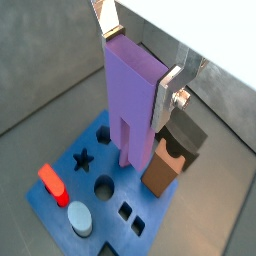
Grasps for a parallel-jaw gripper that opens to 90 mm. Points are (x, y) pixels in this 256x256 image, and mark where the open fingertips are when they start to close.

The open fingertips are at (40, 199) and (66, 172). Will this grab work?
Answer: Yes

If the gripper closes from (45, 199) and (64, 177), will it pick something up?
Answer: Yes

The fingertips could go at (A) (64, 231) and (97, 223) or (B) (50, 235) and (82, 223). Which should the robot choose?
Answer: A

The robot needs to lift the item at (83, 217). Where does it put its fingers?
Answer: [[72, 239], [88, 203]]

